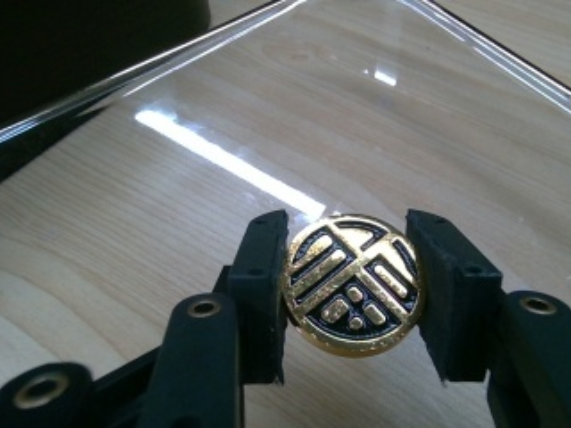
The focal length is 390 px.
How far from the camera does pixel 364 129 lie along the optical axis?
0.632 feet

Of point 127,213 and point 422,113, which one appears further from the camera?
point 422,113

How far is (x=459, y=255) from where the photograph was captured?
0.073 m

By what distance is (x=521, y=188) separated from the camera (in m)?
0.171

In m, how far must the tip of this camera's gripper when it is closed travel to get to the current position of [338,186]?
0.066

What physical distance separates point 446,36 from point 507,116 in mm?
73

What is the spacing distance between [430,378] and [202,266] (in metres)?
0.093

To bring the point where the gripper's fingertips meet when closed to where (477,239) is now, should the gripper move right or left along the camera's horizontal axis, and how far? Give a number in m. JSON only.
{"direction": "right", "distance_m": 0.064}

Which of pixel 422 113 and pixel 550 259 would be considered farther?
pixel 422 113

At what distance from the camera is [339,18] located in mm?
245

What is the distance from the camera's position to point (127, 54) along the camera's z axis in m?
0.197

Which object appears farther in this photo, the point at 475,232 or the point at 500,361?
the point at 475,232

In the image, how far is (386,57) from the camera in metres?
0.223

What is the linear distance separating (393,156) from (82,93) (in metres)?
0.149

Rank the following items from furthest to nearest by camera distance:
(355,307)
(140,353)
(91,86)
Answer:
(91,86)
(140,353)
(355,307)

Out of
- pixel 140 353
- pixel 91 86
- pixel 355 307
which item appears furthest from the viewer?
pixel 91 86

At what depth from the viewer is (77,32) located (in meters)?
0.172

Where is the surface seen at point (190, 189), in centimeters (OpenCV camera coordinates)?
(-4.2, -1.1, 17.4)

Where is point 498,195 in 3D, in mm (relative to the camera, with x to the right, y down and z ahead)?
(97, -9, 169)

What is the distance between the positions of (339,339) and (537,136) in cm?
17.7

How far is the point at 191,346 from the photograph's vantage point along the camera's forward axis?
0.058 meters

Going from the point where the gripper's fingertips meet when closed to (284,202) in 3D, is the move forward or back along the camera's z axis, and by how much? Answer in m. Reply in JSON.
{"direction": "forward", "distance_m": 0.058}

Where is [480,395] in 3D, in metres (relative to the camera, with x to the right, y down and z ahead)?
(0.066, 0.061, 0.126)

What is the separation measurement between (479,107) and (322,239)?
0.531ft

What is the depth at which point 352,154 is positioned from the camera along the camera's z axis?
0.603 ft

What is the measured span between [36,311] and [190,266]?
0.182 feet

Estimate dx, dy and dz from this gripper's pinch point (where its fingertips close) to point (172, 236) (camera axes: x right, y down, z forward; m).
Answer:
(-0.063, 0.003, 0.050)
